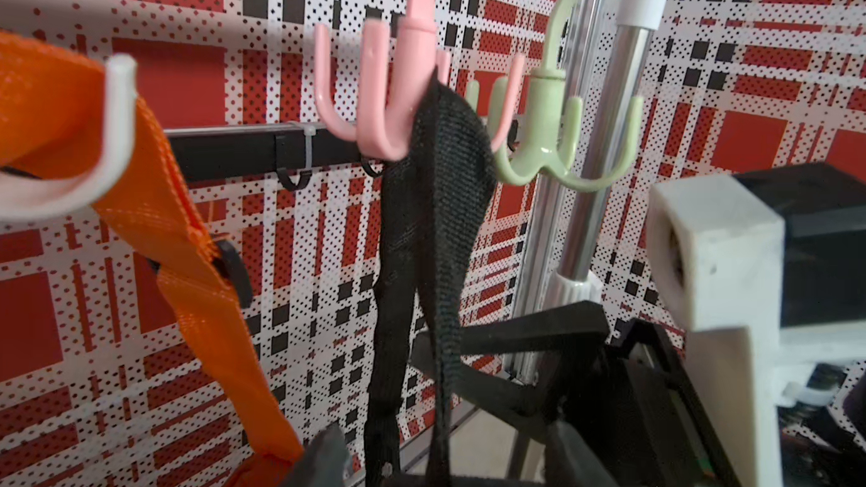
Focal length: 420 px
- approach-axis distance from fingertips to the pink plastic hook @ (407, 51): 2.5 inches
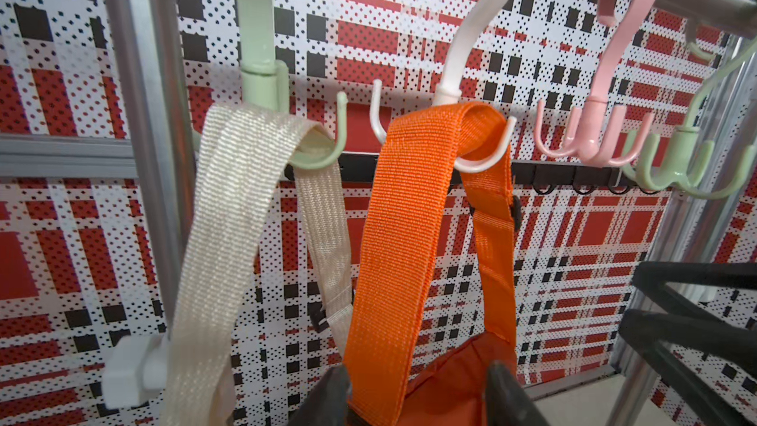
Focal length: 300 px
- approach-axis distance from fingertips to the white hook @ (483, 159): 4.8 inches
